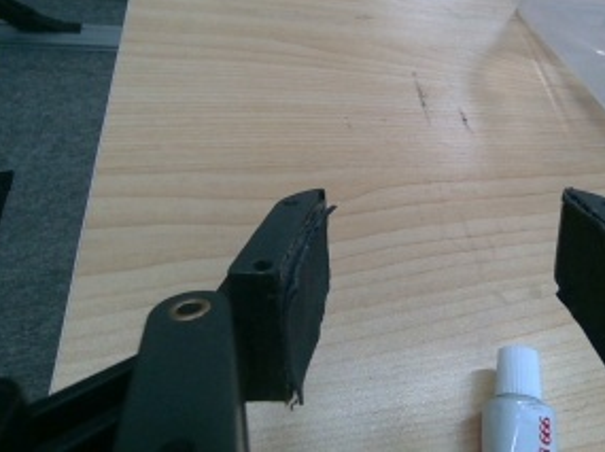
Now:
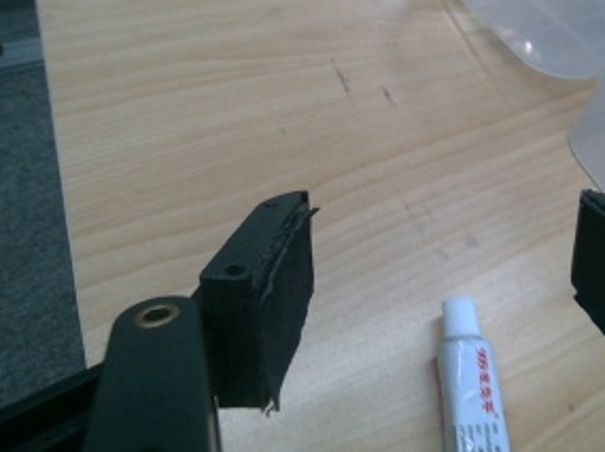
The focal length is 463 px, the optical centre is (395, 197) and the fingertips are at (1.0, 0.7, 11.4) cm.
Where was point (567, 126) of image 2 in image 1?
out of view
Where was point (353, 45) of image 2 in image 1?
[436, 66]
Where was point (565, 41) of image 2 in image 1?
out of view
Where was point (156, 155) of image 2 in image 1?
[210, 116]
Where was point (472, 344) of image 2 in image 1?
[535, 408]
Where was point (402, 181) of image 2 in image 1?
[467, 208]
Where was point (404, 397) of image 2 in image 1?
out of view
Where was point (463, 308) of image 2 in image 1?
[526, 362]
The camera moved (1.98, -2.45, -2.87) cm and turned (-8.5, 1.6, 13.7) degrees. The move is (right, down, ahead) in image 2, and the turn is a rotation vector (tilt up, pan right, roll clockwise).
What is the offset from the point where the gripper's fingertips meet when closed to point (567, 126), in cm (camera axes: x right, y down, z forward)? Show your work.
Match in image 1: out of view, so can't triangulate
Depth by eye: about 26.9 cm
Right of the camera = (x - centre x) * depth / focal length = (567 - 395) * 26.9 / 463 = 10.0 cm
Down from the camera = (y - centre y) * depth / focal length = (126 - 197) * 26.9 / 463 = -4.1 cm
From the fingertips = (right, down, depth) - fingertips = (10.0, -4.1, 26.9) - (1.0, 0.7, 11.4) = (9.0, -4.8, 15.5) cm
Between the fingers? no
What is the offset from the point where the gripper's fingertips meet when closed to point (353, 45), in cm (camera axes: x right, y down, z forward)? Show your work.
Match in image 1: (436, 66)
Lens distortion: small
With the camera's turn undone = (436, 66) rotated by (8.5, -1.6, -13.7) degrees = (383, -16)
Disparity in y = -16 - 45 = -61 px
Pixels from centre = -16 - 197 = -213 px
Depth = (focal length * move down - pixels from centre * move ahead) / disparity = (463 * (-2.45) - (-213) * (-2.87)) / (-61) = (-1134.35 - 611.31) / (-61) = -1745.66 / (-61) = 28.6 cm
Right of the camera = (x - centre x) * depth / focal length = (353 - 395) * 28.6 / 463 = -2.6 cm
Down from the camera = (y - centre y) * depth / focal length = (45 - 197) * 28.6 / 463 = -9.4 cm
From the fingertips = (right, down, depth) - fingertips = (-2.6, -9.4, 28.6) - (1.0, 0.7, 11.4) = (-3.6, -10.1, 17.2) cm
Between the fingers? no
